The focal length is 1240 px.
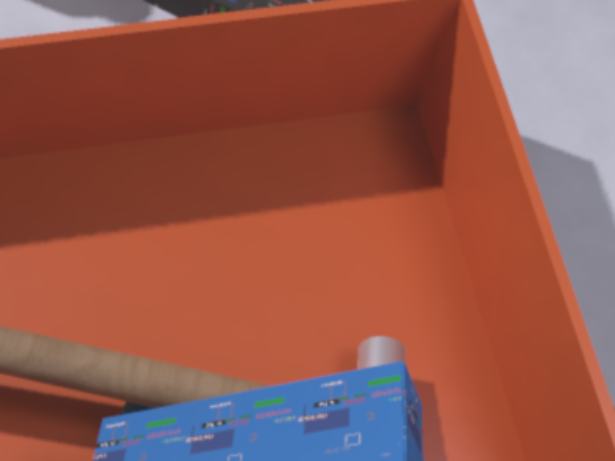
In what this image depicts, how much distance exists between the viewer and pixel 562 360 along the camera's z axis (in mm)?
639

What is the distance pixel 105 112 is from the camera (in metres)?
0.730

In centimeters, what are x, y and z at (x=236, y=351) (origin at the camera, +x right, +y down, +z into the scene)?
(-4.1, 7.0, 71.5)

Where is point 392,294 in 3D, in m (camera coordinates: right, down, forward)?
(0.050, 0.038, 0.744)

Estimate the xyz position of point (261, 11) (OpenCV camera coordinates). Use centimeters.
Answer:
(-2.5, -12.0, 68.0)

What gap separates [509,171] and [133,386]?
0.229 metres

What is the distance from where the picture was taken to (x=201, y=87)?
2.391ft

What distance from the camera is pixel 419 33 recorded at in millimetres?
730

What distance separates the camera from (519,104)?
32.25 inches

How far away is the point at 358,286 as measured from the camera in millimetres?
743

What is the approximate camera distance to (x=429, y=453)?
0.703 m

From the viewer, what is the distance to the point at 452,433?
71.0 centimetres

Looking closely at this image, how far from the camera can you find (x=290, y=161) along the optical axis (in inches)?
30.51
